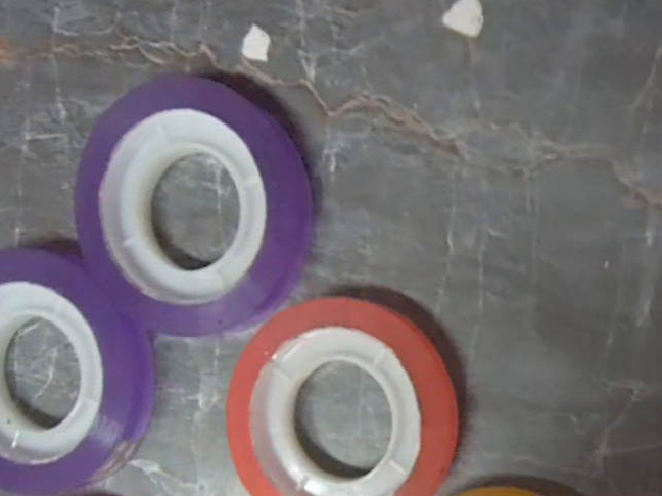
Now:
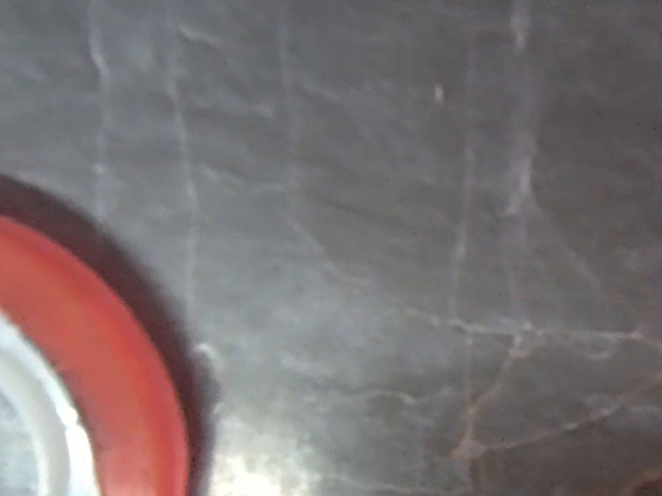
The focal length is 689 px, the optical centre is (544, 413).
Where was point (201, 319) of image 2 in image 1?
[475, 367]
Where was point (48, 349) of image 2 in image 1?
[409, 372]
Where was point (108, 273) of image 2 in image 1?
[435, 340]
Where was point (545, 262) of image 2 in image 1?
[653, 352]
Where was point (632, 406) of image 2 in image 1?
out of view
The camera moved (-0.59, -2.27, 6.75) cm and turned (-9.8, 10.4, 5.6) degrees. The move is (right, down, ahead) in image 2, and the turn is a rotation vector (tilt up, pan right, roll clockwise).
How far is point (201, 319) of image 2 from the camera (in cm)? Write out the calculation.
Same point in image 1: (475, 367)
Lens distortion: small, but non-square pixels can throw off triangulation
Depth ≈ 7.9 cm
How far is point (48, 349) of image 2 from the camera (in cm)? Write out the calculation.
Same point in image 1: (409, 372)
Lens distortion: small
With the camera's turn undone = (409, 372) rotated by (9.8, -10.4, -5.6) degrees = (258, 267)
Disparity in x = 258 − 48 = 210 px
Pixels from centre = 258 − 544 = -286 px
Depth = (focal length × move right − pixels from centre × move ahead) / disparity = (689 × (-0.59) − (-286) × 6.75) / 210 = (-406.51 − (-1930.5)) / 210 = 1523.99 / 210 = 7.3 cm
